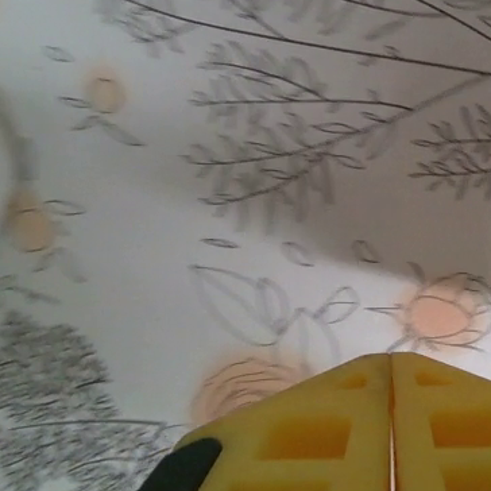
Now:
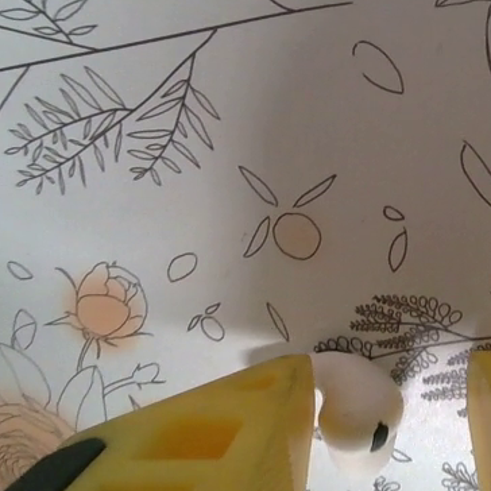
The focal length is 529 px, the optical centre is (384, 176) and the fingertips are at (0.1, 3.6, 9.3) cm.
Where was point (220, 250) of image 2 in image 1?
out of view
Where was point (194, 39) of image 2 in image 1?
out of view
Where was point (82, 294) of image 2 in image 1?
[426, 294]
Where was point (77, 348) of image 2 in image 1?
[390, 340]
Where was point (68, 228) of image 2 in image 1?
[445, 231]
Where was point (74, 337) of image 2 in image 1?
[393, 329]
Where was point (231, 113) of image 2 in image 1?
out of view
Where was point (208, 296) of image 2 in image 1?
out of view
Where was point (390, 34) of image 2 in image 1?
out of view
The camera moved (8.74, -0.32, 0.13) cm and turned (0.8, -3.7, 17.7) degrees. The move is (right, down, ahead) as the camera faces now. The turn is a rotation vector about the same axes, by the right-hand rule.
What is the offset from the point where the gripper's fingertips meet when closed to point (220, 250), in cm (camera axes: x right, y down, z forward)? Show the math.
In image 1: out of view, so can't triangulate
Depth ≈ 10.1 cm
Right of the camera = (x − centre x) × depth ÷ focal length = (220 − 384) × 10.1 ÷ 529 = -3.1 cm
Down from the camera = (y − centre y) × depth ÷ focal length = (250 − 176) × 10.1 ÷ 529 = 1.4 cm
Offset = (right, down, depth) − fingertips = (-3.1, 1.4, 10.1) − (0.1, 3.6, 9.3) = (-3.2, -2.2, 0.8) cm
Between the fingers? no
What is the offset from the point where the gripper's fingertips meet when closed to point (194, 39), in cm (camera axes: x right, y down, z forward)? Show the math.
In image 1: out of view, so can't triangulate
Depth ≈ 9.1 cm
Right of the camera = (x − centre x) × depth ÷ focal length = (194 − 384) × 9.1 ÷ 529 = -3.3 cm
Down from the camera = (y − centre y) × depth ÷ focal length = (39 − 176) × 9.1 ÷ 529 = -2.4 cm
Offset = (right, down, depth) − fingertips = (-3.3, -2.4, 9.1) − (0.1, 3.6, 9.3) = (-3.4, -6.0, -0.2) cm
Between the fingers? no
